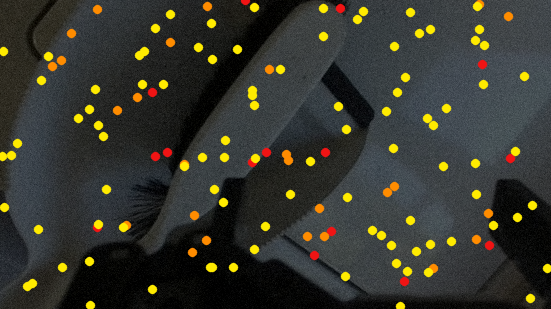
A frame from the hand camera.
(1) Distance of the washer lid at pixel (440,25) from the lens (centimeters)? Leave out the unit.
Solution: 35
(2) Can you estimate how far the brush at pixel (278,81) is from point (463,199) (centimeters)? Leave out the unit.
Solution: 24
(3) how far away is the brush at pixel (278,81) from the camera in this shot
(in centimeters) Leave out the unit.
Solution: 26
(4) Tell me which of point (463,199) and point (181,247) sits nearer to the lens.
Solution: point (181,247)
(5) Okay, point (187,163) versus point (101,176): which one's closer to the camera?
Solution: point (187,163)
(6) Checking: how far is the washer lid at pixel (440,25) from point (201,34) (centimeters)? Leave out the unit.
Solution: 18
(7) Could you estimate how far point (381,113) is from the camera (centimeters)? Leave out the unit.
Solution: 36
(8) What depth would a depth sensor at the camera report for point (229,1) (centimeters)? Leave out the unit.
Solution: 30
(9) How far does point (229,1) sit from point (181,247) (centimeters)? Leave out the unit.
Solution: 23
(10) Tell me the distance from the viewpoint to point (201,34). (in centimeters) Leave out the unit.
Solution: 31
